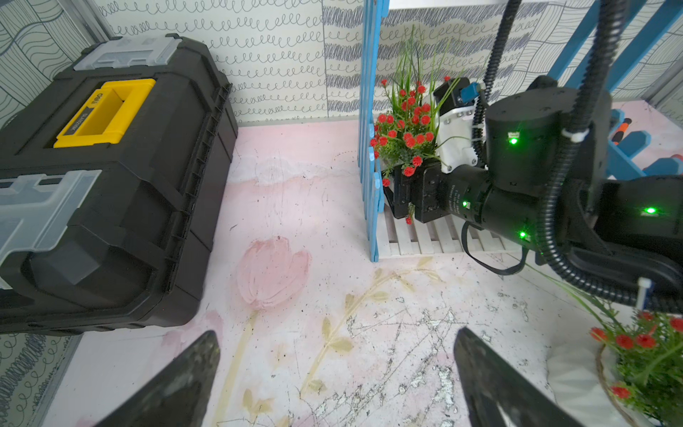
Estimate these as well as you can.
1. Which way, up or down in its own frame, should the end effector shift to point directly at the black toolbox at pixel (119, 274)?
Down.
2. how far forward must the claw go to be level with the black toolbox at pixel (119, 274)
~10.0 cm.
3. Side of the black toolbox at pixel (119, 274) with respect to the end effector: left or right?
Left.
